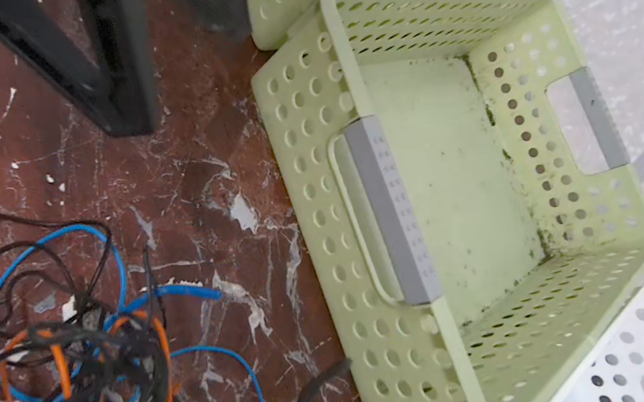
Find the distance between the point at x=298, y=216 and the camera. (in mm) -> 279 mm
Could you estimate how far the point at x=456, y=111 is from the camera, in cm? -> 43.0 cm
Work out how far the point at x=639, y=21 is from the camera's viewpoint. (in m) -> 0.491 m
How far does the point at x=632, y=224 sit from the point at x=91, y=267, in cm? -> 41.0 cm
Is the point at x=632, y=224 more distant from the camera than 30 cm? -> Yes
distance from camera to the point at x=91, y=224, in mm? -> 207 mm
